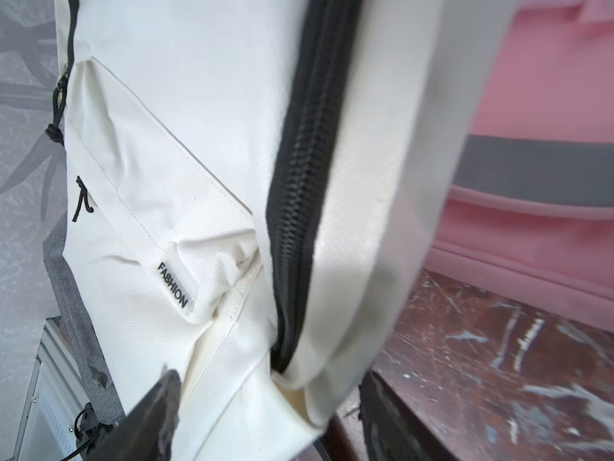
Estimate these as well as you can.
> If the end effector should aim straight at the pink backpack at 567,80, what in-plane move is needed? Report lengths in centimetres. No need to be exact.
right 15 cm, up 9 cm
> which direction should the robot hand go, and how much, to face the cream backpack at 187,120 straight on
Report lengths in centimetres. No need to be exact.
left 4 cm, up 8 cm
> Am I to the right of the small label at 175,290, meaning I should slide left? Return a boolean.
true
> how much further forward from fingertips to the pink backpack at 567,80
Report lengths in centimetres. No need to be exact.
9 cm
